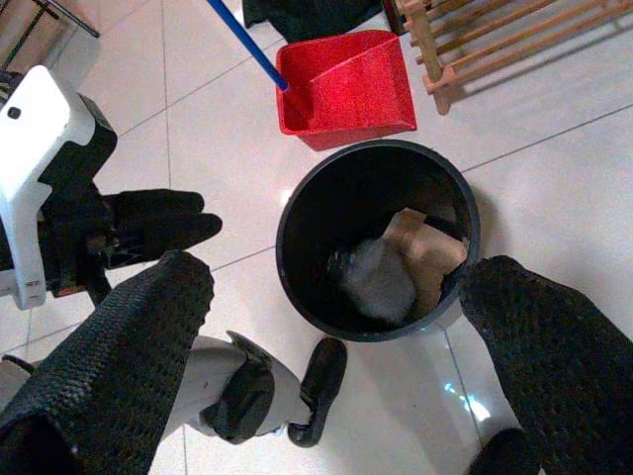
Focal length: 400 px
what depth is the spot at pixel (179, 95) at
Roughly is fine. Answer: 1117 mm
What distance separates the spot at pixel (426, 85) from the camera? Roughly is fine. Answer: 688 mm
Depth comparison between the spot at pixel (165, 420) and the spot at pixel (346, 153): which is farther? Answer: the spot at pixel (346, 153)
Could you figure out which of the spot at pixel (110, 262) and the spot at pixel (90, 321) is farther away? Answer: the spot at pixel (110, 262)
